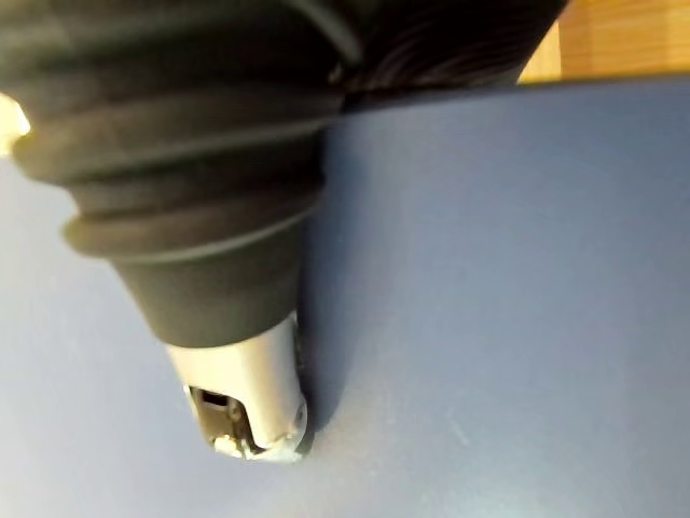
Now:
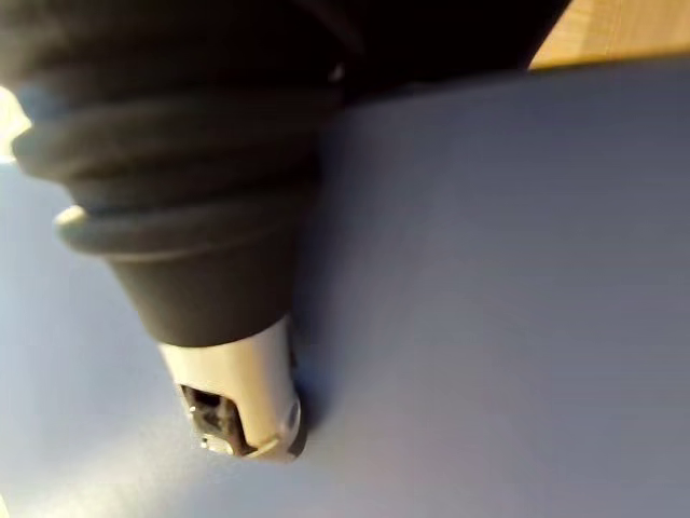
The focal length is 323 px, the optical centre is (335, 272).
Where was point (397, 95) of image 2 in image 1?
moved
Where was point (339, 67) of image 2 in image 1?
on the gripper
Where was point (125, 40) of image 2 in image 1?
on the gripper
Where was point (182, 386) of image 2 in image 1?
on the gripper
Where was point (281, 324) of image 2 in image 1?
on the gripper
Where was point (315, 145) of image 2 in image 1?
on the gripper
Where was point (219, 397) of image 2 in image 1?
on the gripper
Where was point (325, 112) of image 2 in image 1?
on the gripper
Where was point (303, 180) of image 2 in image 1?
on the gripper
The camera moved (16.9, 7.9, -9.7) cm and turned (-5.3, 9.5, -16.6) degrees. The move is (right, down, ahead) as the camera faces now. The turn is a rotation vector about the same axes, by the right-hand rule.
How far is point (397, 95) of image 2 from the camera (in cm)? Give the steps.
In image 1: it moved, so can't triangulate
Estimated depth ≈ 7.6 cm
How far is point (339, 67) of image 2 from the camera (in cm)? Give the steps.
In image 1: it moves with the camera, so can't triangulate
Estimated depth ≈ 6.7 cm
